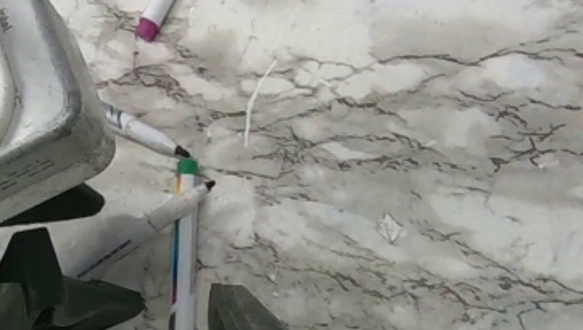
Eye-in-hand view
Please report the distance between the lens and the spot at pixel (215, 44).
About 32.6 centimetres.

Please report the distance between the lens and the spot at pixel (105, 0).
About 36.2 centimetres.

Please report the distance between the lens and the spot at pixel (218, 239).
About 28.8 centimetres.

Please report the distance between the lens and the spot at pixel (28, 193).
About 15.9 centimetres.

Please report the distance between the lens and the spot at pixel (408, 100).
About 28.5 centimetres.

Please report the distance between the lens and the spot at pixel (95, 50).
About 35.1 centimetres.

